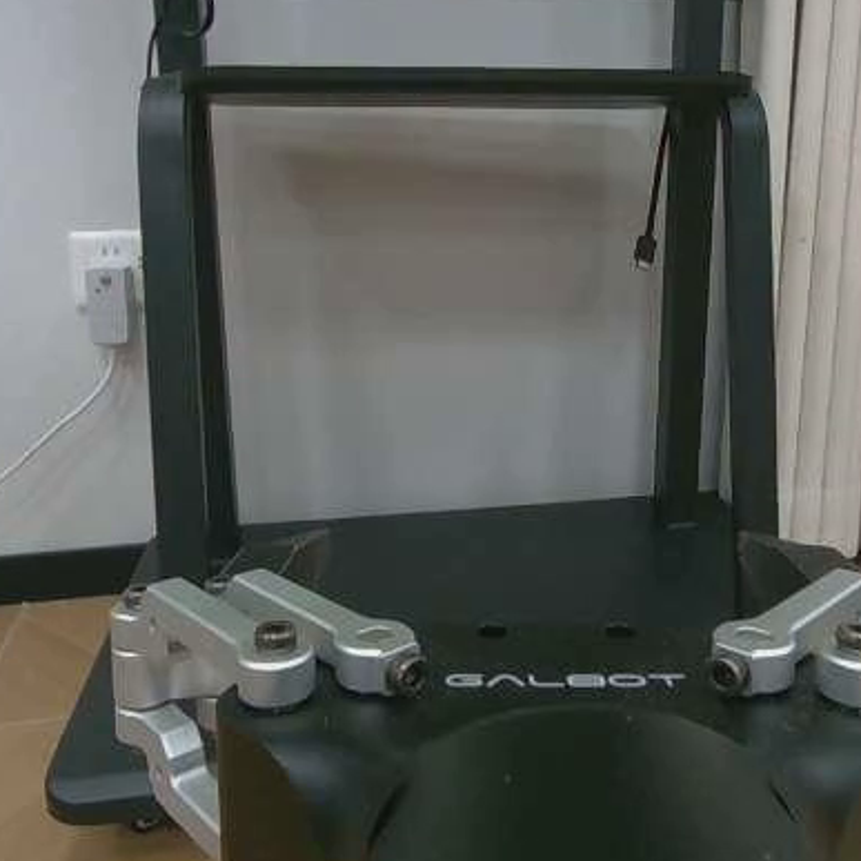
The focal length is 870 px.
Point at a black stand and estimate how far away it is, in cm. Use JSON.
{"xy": [624, 559], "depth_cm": 94.3}
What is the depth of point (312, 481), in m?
1.057
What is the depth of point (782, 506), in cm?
102.6
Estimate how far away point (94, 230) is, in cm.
93.7
